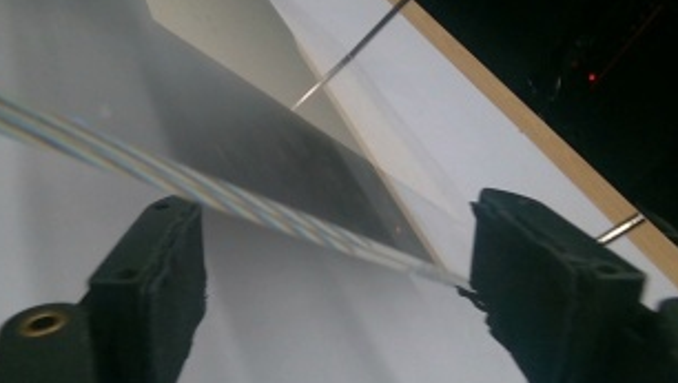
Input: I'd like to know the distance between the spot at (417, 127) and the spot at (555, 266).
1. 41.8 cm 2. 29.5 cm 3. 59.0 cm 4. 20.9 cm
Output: 2. 29.5 cm
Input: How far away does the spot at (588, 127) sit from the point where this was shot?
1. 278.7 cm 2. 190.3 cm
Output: 2. 190.3 cm
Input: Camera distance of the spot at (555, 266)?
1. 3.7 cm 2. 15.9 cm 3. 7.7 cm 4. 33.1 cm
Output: 3. 7.7 cm
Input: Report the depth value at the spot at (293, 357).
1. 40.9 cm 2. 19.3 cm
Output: 2. 19.3 cm
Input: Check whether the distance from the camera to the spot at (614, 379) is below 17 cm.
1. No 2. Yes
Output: 2. Yes
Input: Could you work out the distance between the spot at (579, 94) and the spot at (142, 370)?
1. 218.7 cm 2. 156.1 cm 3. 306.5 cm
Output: 1. 218.7 cm
